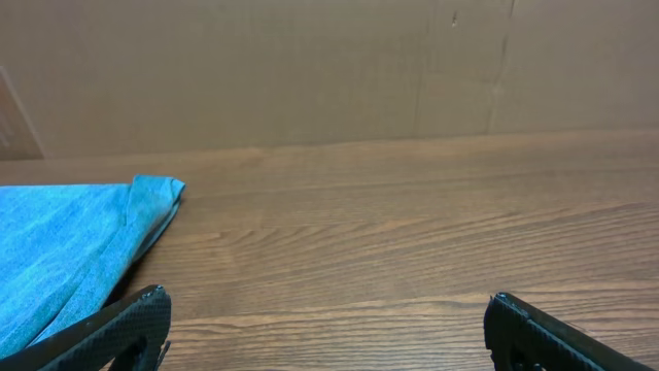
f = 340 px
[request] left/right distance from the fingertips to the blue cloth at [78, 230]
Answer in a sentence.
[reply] I'd say 27.3 cm left.
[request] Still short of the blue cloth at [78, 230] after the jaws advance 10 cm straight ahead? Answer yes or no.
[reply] Yes
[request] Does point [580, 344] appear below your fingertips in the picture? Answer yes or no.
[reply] Yes.
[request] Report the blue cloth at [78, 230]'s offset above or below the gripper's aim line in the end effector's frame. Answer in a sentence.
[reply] It's 12.8 cm down.
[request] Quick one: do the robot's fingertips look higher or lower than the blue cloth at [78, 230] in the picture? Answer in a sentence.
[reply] In the picture, the robot's fingertips appear lower than the blue cloth at [78, 230].
